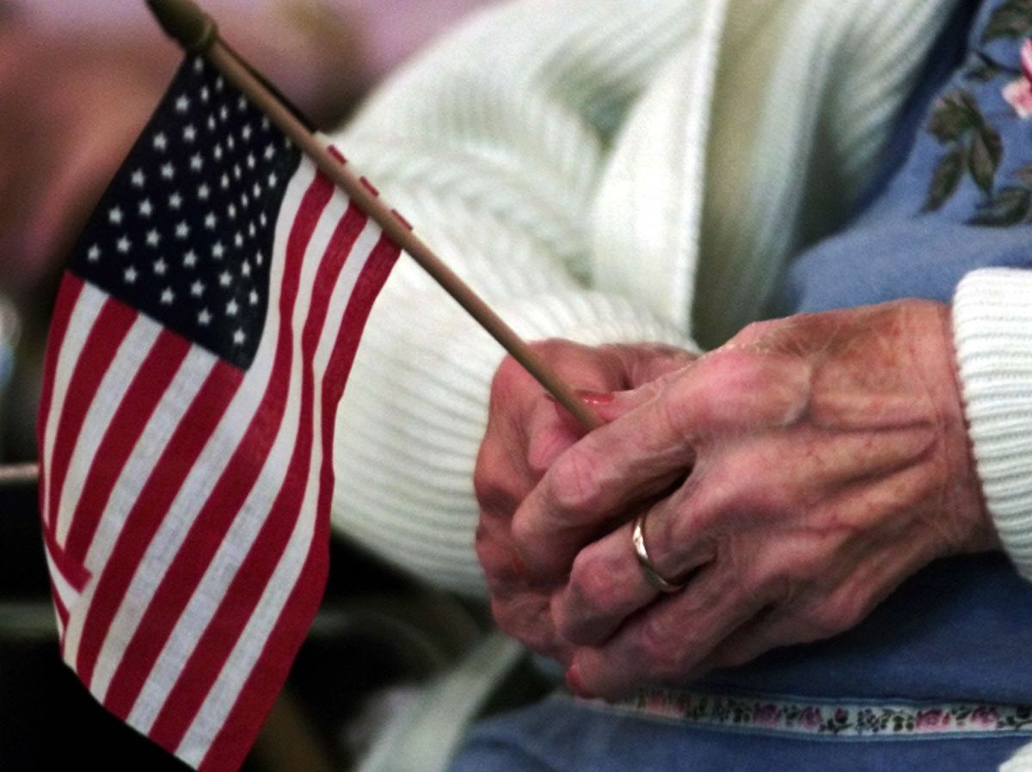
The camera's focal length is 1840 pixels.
The longest measurement of the gold wedding ring is around 2 cm.
